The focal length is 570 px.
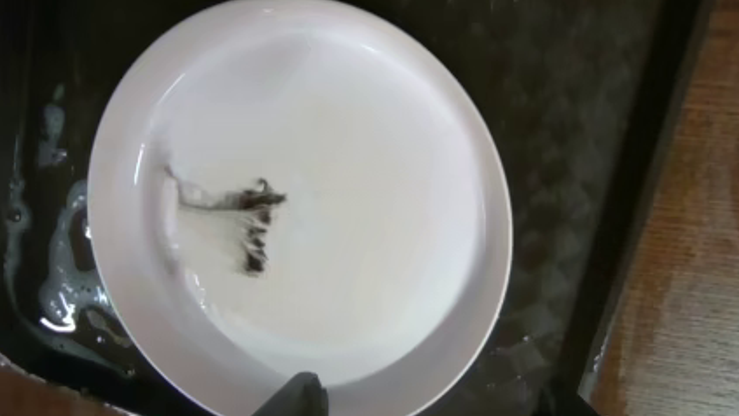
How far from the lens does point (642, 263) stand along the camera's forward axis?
8.63 inches

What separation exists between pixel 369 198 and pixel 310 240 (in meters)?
0.034

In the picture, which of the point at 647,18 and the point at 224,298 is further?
the point at 224,298

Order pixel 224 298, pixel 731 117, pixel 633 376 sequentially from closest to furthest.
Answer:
pixel 731 117 → pixel 633 376 → pixel 224 298

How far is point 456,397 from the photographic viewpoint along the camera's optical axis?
250 millimetres

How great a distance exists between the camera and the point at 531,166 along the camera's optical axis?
224 mm

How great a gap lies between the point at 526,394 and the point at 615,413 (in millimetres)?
38

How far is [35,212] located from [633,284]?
284 millimetres

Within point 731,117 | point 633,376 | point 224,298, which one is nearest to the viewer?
point 731,117

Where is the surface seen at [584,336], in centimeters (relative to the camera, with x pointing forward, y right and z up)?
(22.9, 9.0, -5.4)

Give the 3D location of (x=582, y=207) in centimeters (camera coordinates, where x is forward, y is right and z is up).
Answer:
(22.1, 8.6, 0.0)

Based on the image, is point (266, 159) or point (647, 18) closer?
point (647, 18)

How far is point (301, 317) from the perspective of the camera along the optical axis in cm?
26.4

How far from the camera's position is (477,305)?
0.751ft

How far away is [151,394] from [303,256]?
11.2 cm

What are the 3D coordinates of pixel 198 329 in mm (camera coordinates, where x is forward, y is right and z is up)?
(283, -81, -58)

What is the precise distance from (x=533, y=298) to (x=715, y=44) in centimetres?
12.1

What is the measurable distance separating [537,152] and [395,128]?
5.9 cm

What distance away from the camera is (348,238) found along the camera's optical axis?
0.822ft

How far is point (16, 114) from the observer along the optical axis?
290 mm

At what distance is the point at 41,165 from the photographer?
29.2cm

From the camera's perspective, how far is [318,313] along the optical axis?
26.1 centimetres

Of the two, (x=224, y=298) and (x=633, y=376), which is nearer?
(x=633, y=376)
